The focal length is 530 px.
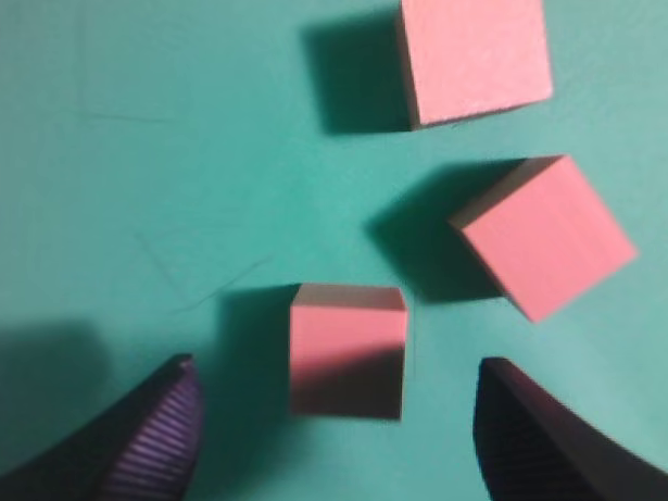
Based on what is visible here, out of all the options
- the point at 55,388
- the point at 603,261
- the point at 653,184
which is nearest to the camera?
the point at 603,261

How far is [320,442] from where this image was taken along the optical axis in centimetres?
17.2

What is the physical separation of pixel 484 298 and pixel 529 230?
3.9 centimetres

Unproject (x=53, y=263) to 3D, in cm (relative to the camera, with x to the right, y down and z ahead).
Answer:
(-8.6, 0.4, 16.6)

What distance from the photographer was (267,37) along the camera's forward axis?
148 millimetres

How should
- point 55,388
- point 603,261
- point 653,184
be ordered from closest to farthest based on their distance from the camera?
point 603,261 < point 653,184 < point 55,388

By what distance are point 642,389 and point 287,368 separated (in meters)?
0.108

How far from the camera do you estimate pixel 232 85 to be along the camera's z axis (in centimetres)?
15.1

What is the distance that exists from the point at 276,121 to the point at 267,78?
0.039 ft

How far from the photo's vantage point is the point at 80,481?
71 millimetres

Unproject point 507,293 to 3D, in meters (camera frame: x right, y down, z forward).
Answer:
(0.044, 0.011, 0.136)

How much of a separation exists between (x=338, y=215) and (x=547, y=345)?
0.243 feet

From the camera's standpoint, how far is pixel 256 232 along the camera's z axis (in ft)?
0.523

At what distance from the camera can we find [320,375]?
0.135 metres

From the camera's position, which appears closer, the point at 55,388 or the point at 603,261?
the point at 603,261

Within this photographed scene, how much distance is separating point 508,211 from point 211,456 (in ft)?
0.272

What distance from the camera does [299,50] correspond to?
5.82 inches

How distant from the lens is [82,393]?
174mm

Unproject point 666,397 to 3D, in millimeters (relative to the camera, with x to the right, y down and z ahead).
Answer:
(101, 44, 163)

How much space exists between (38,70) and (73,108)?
0.047 feet

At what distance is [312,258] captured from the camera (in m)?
0.160

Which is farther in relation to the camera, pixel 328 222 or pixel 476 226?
pixel 328 222
